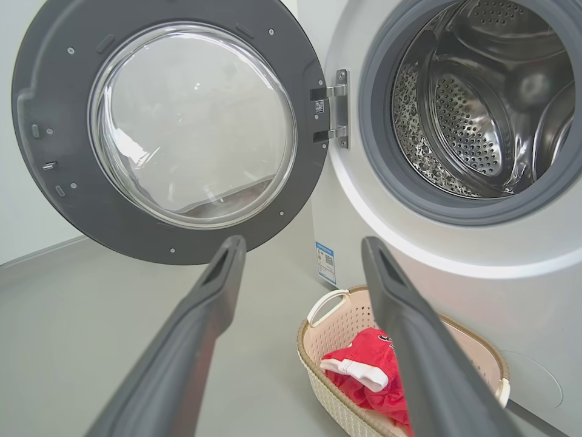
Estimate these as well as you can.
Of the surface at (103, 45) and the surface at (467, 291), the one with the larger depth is the surface at (467, 291).
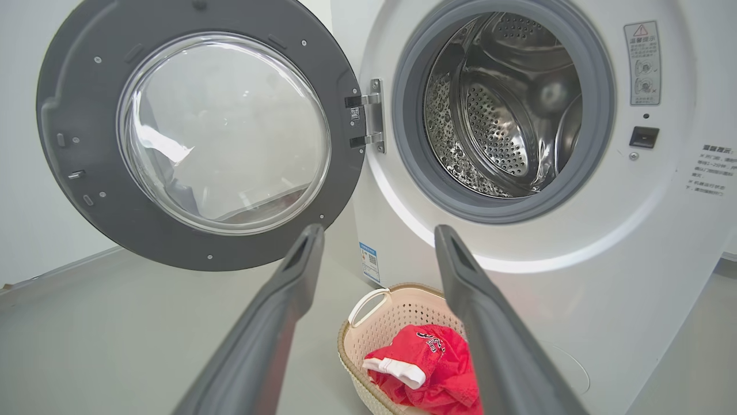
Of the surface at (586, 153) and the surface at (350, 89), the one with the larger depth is the surface at (350, 89).
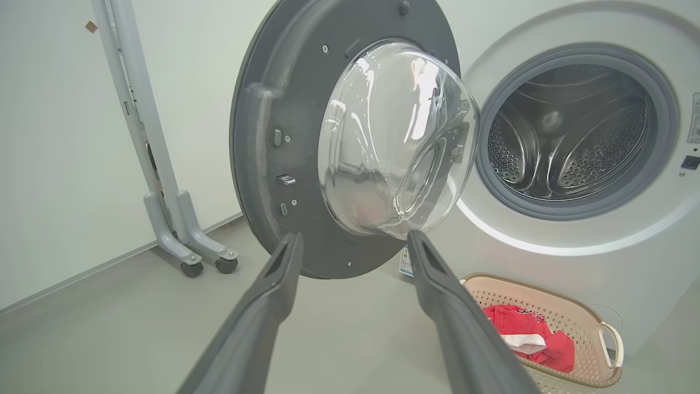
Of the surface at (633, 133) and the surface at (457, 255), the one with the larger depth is the surface at (457, 255).
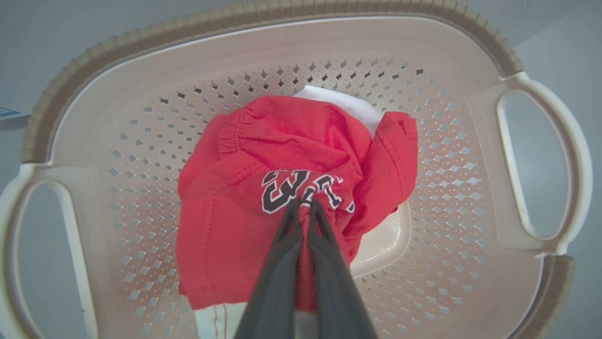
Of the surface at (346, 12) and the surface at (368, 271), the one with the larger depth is the surface at (368, 271).
